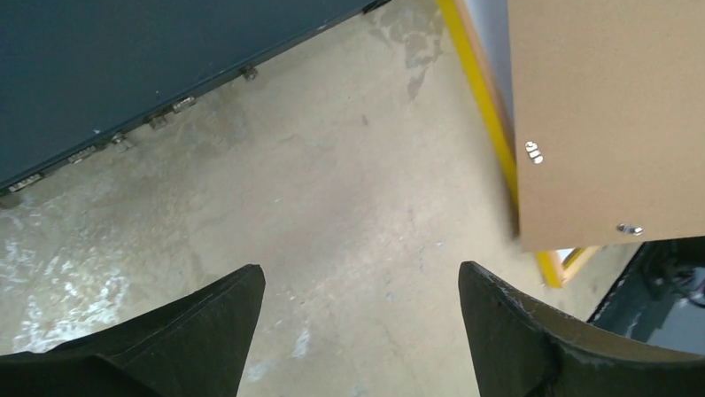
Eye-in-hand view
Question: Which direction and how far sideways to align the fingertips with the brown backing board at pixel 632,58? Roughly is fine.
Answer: Best guess: 22 centimetres to the right.

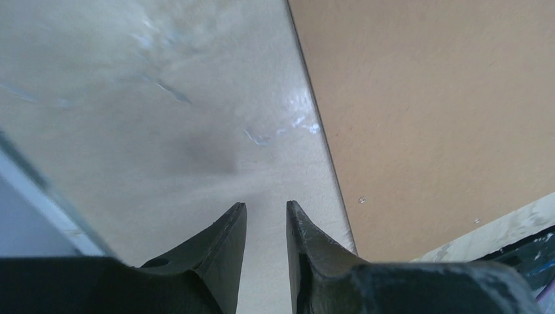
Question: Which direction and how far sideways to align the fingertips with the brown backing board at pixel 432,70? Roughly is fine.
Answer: Best guess: 10 centimetres to the right.

